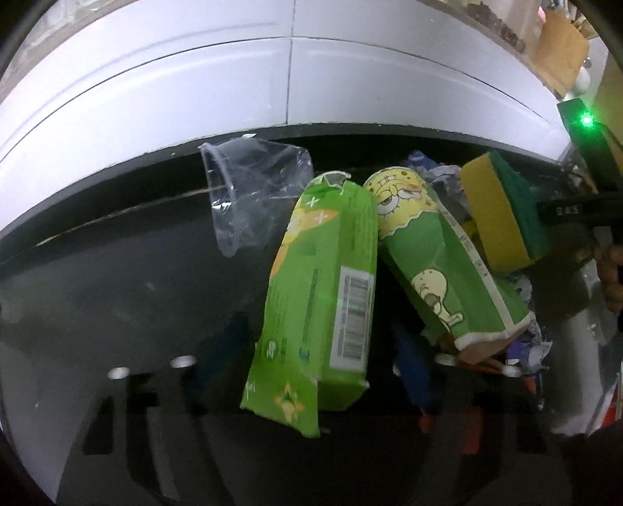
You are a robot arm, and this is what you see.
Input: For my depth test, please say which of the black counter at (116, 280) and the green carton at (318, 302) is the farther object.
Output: The black counter is farther.
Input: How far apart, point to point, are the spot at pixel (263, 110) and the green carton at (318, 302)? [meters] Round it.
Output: Somewhere around 0.14 m.
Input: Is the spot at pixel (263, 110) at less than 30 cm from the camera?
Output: yes
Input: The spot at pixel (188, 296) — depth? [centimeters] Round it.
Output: The spot at pixel (188, 296) sits about 13 cm away.
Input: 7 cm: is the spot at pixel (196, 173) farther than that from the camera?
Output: yes
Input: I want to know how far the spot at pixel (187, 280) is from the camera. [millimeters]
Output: 140 mm from the camera.
